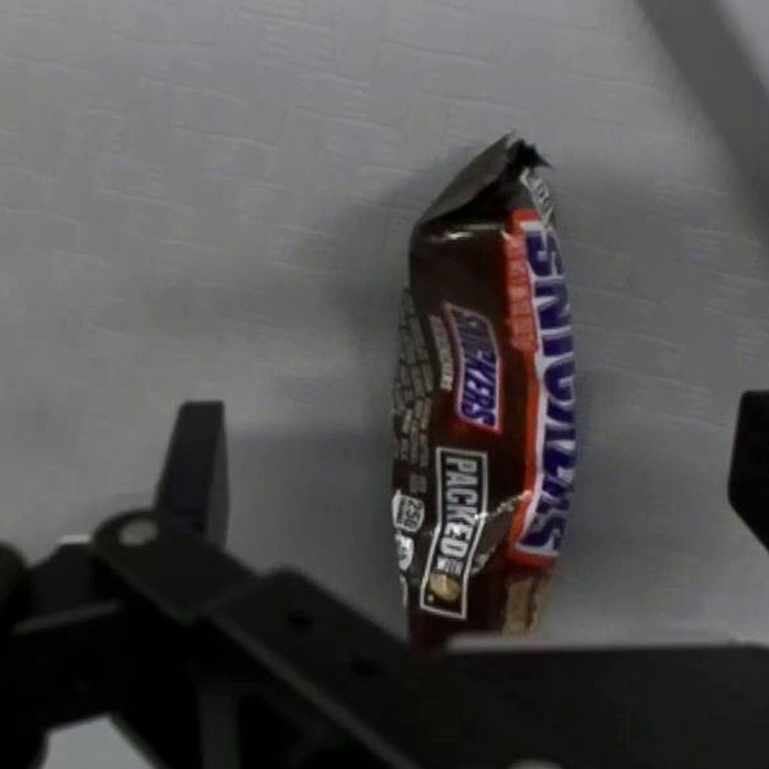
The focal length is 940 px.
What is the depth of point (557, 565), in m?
0.219
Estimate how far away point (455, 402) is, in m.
0.191
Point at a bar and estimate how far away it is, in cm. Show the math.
Position in the image: (482, 431)
Opposite edges: (392, 392), (575, 392)
Size in pixels = 575 - 392 = 183 px
True size ~ 3.8 cm
Distance = focal length * true size / size in pixels = 940 * 3.8 / 183 = 19.5 cm
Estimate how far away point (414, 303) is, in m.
0.180
